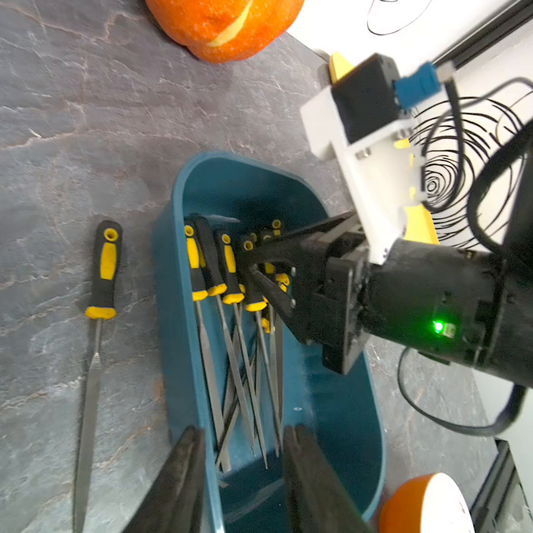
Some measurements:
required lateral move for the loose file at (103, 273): left
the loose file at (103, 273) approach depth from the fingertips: 10.5 cm
